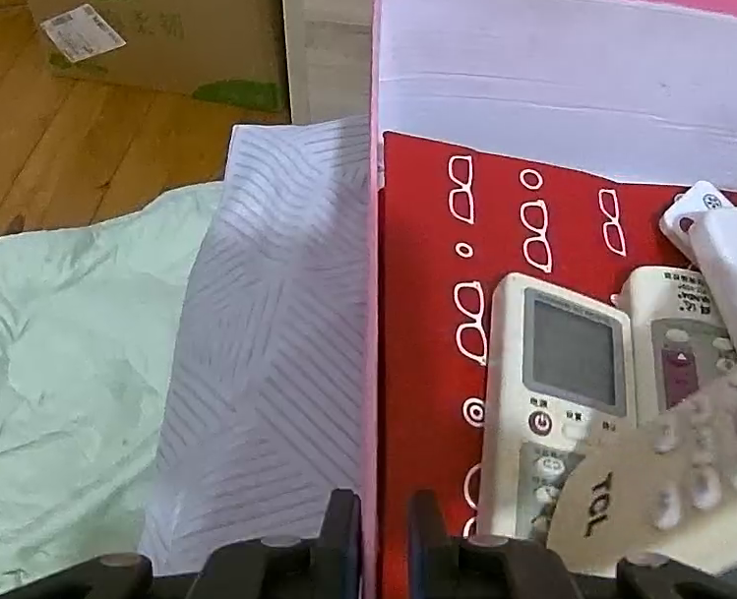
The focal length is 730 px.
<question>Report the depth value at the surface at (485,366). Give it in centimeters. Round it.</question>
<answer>~24cm</answer>
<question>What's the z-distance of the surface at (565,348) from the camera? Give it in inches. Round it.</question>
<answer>~9in</answer>
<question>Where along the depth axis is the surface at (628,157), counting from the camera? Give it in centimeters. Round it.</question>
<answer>~31cm</answer>
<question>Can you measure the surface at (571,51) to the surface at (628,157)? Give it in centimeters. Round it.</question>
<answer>~6cm</answer>
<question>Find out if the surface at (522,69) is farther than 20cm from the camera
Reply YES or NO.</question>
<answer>YES</answer>
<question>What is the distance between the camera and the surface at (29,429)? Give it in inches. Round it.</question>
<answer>~24in</answer>
